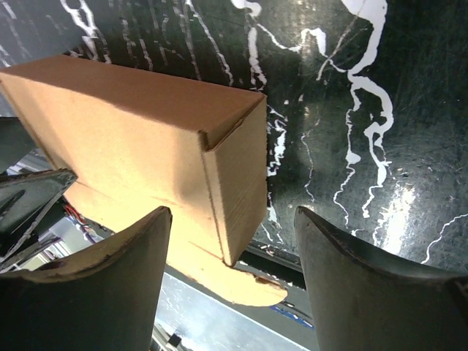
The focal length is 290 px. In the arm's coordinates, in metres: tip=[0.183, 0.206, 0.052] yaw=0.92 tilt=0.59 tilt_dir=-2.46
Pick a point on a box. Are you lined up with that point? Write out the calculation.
Box: at (150, 140)
Spot straight below the gripper: (236, 212)
Gap right in the image ≈ -0.041 m
Gap up in the image ≈ 0.037 m
Image right, in the arm's axes = (cos(yaw), sin(yaw)) = (cos(0.92), sin(0.92)) = (0.606, 0.796)
Image up, in the arm's axes = (-sin(yaw), cos(yaw)) = (-0.796, 0.606)
Move = gap right × image right + gap up × image up = -0.041 × (0.606, 0.796) + 0.037 × (-0.796, 0.606) = (-0.054, -0.010) m
New position = tip + move = (0.183, 0.206) + (-0.054, -0.010) = (0.129, 0.196) m
Distance to move = √((-0.054)² + (-0.010)²) = 0.055 m
Lined up (within 0.02 m)? 0.055 ≥ 0.02, so no
